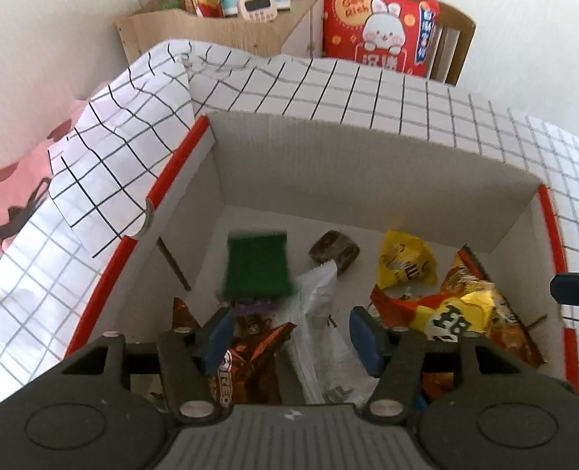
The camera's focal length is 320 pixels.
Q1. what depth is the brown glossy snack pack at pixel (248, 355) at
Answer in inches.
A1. About 6.9 in from the camera.

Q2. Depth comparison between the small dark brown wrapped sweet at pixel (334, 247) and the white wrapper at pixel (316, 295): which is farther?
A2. The small dark brown wrapped sweet, I'd say.

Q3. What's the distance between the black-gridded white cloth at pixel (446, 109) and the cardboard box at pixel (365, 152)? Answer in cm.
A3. 27.3 cm

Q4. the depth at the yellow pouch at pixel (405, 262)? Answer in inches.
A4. 9.4 in or so.

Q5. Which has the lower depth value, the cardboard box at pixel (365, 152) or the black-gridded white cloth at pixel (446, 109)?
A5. The closer one is the cardboard box.

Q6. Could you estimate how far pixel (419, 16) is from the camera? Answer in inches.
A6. Roughly 28.4 in from the viewpoint.

